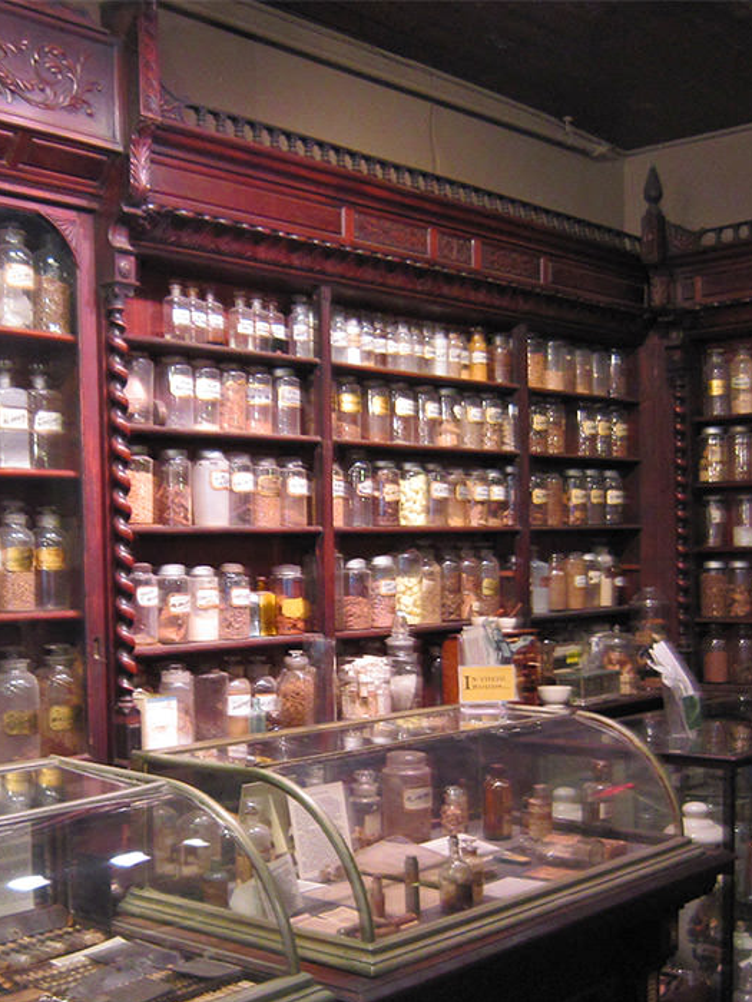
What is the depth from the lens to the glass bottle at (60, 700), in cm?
334.4
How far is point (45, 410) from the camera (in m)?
3.355
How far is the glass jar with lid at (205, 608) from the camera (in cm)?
384.4
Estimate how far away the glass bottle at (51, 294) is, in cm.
334.6
